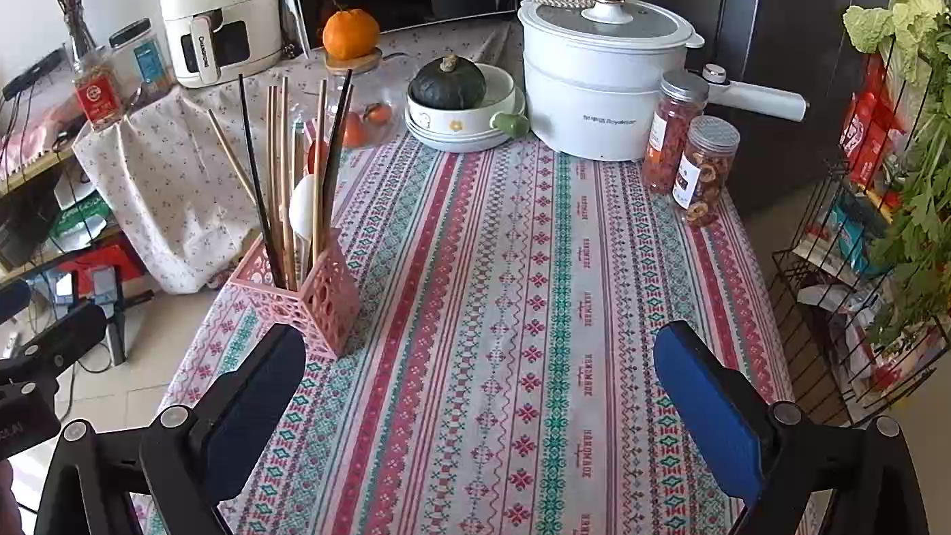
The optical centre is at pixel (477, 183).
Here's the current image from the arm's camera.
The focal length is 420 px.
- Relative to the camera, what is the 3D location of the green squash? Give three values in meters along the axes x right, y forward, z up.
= (-0.041, 0.531, 0.158)
